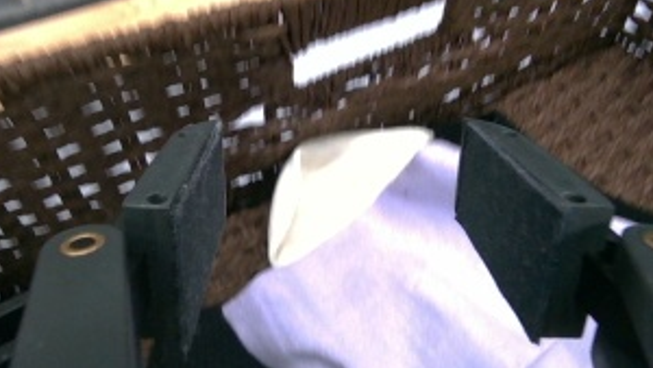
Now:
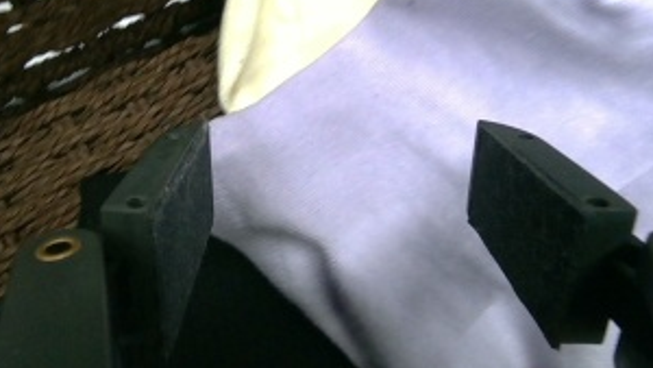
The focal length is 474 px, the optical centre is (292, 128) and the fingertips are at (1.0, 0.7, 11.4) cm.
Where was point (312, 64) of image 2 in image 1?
[337, 233]
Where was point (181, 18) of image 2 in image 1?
[239, 195]
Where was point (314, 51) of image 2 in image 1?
[339, 224]
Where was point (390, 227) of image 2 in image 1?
[397, 356]
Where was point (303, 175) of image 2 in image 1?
[331, 314]
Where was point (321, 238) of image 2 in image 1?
[344, 362]
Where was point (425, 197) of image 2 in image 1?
[421, 335]
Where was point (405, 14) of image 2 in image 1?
[403, 199]
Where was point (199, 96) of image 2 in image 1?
[250, 254]
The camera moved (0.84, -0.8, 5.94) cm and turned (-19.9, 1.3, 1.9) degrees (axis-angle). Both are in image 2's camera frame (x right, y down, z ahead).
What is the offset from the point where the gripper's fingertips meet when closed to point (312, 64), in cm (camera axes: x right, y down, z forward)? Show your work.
Match in image 1: (337, 233)
Lens distortion: small
With the camera's turn undone = (337, 233) rotated by (19.9, -1.3, -1.9) degrees = (326, 65)
Disparity in x = 326 - 312 = 14 px
Pixels from centre = 326 - 292 = 34 px
Depth = (focal length * move right - pixels from centre * move ahead) / disparity = (474 * 0.84 - 34 * 5.94) / 14 = (398.16 - 201.96) / 14 = 196.2 / 14 = 14.0 cm
Right of the camera = (x - centre x) * depth / focal length = (312 - 292) * 14.0 / 474 = 0.6 cm
Down from the camera = (y - centre y) * depth / focal length = (64 - 128) * 14.0 / 474 = -1.9 cm
From the fingertips = (right, down, depth) - fingertips = (0.6, -1.9, 14.0) - (1.0, 0.7, 11.4) = (-0.4, -2.6, 2.6) cm
If I closed now, would that point be between the fingertips? no
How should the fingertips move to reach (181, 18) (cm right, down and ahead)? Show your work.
Match in image 1: (239, 195)
Lens distortion: small
With the camera's turn undone = (239, 195) rotated by (19.9, -1.3, -1.9) degrees = (227, 30)
Disparity in x = 227 - 181 = 46 px
Pixels from centre = 227 - 292 = -65 px
Depth = (focal length * move right - pixels from centre * move ahead) / disparity = (474 * 0.84 - (-65) * 5.94) / 46 = (398.16 - (-386.1)) / 46 = 784.26 / 46 = 17.0 cm
Right of the camera = (x - centre x) * depth / focal length = (181 - 292) * 17.0 / 474 = -4.0 cm
Down from the camera = (y - centre y) * depth / focal length = (18 - 128) * 17.0 / 474 = -3.9 cm
From the fingertips = (right, down, depth) - fingertips = (-4.0, -3.9, 17.0) - (1.0, 0.7, 11.4) = (-5.0, -4.6, 5.6) cm
If I closed now, would that point be between the fingertips? no
